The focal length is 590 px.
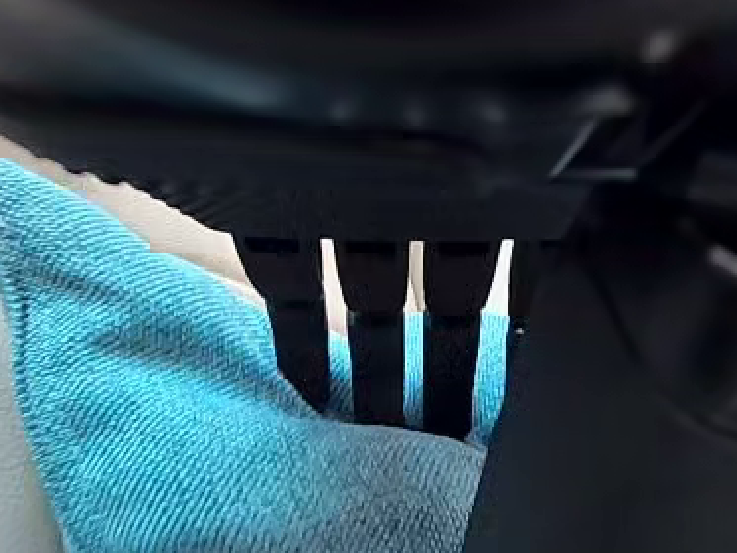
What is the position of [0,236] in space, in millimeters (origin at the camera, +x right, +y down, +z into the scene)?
(-80, -8, 142)

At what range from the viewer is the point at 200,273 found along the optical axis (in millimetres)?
152

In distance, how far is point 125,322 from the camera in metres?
0.135

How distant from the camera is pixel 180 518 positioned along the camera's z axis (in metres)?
0.105

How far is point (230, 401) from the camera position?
0.416 ft

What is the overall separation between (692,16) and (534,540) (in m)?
0.047

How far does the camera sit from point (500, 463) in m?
0.063

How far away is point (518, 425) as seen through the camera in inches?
2.38

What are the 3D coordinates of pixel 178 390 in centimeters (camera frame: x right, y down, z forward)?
(-4.0, 2.4, 12.6)

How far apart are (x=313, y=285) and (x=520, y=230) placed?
0.183 ft

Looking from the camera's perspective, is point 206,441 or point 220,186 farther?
point 206,441

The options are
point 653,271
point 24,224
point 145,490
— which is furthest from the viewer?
point 24,224

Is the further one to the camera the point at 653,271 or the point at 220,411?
the point at 220,411

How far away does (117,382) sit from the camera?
0.409 feet

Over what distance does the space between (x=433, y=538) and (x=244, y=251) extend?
6.4 cm

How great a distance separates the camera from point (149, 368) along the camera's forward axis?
12.9cm

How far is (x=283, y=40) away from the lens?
4.9cm

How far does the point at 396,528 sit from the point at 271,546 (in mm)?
23

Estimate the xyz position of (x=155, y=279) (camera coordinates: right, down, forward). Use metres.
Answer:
(-0.049, 0.001, 0.145)

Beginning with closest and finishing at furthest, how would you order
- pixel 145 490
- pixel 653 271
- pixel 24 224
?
1. pixel 653 271
2. pixel 145 490
3. pixel 24 224

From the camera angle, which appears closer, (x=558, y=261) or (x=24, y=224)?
(x=558, y=261)

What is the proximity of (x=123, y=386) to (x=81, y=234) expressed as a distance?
1.67 inches

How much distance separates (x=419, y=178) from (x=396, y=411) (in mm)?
84
